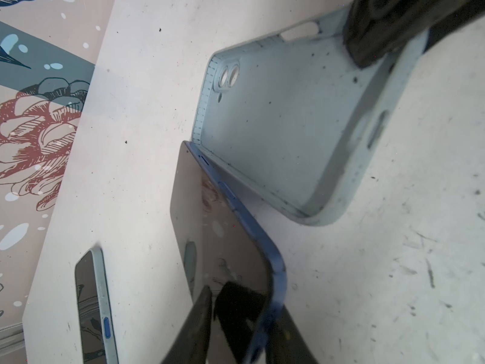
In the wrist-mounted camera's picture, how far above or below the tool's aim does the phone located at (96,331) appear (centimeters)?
down 18.1

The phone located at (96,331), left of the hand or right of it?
left

